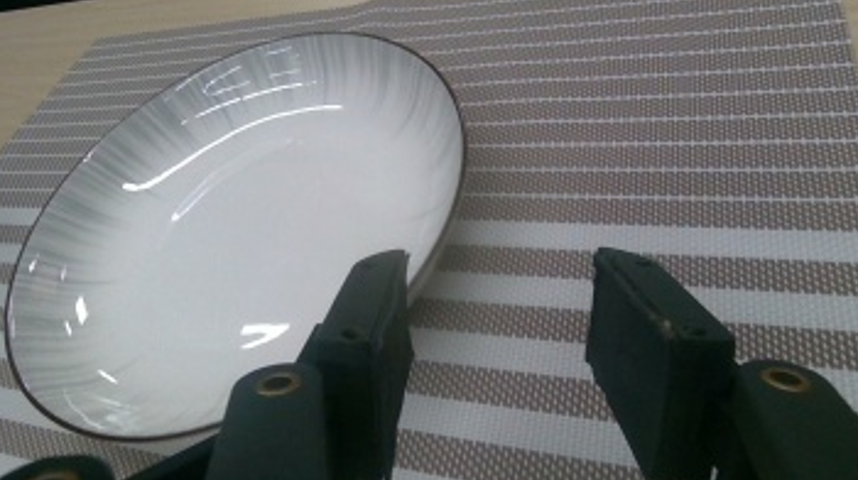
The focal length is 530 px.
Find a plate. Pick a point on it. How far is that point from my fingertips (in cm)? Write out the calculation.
Where the fingertips would meet: at (494, 283), depth ≈ 11.2 cm
Plate: at (275, 172), depth ≈ 24.3 cm
Ahead = object depth − fingertip depth = 24.3 − 11.2 = 13.1 cm
Right of the fingertips ≈ -9.0 cm
Down from the fingertips ≈ -4.3 cm
Total distance = √(ahead² + right² + down²) = √(13.1² + (-9.0)² + (-4.3)²) = 16.5 cm
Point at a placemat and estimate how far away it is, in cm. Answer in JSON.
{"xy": [658, 86], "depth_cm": 21.8}
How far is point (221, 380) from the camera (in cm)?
19.4
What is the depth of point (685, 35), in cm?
23.0
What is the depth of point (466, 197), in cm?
21.3
